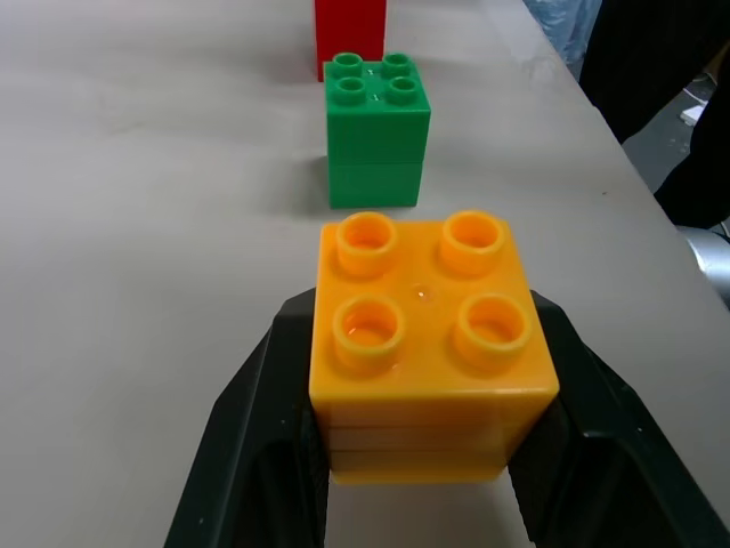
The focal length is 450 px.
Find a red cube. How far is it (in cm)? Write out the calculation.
Location: (350, 34)
Endpoints: (315, 41), (383, 41)
Size in the image = 383 − 315 = 68 px
Physical size ≈ 3.0 cm
Distance = focal length × physical size / size in the image = 450 × 3.0 / 68 = 19.9 cm
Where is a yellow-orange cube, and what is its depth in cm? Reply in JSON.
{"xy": [430, 348], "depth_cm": 6.4}
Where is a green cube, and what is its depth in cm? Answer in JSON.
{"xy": [376, 130], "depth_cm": 13.6}
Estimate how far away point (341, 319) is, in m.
0.06
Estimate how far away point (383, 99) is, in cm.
13.8
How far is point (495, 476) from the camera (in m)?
0.08
